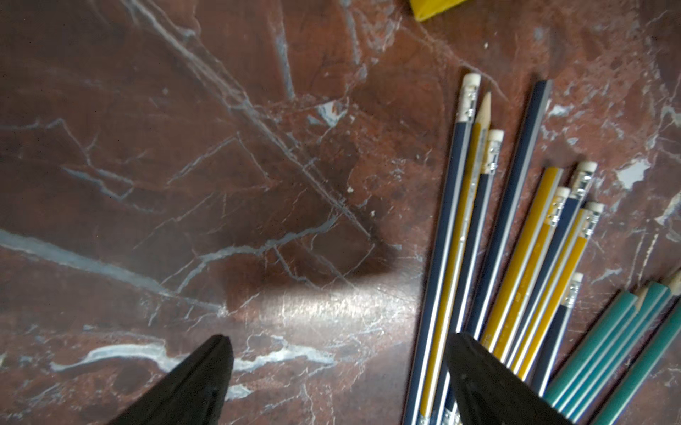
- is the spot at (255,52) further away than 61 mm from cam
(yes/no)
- yes
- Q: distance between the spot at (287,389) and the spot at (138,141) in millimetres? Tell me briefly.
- Approximately 129 mm.
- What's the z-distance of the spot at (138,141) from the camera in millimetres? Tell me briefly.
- 95 mm, roughly.
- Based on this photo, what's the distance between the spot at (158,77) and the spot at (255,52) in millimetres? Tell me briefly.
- 39 mm
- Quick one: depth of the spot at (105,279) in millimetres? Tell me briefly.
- I'd estimate 103 mm.
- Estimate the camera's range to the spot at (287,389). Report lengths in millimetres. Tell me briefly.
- That's 125 mm.
